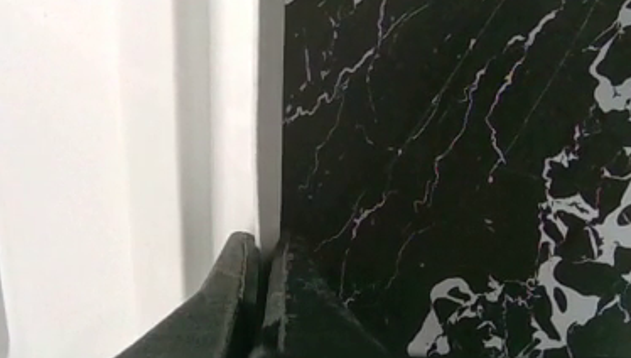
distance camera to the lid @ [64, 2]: 0.157 m
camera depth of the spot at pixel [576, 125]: 0.286 m
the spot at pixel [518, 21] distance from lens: 0.302 m
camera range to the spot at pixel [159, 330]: 0.093 m
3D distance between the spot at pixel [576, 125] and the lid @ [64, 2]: 0.203 m
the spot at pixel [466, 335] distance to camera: 0.317 m
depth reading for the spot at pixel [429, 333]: 0.329 m
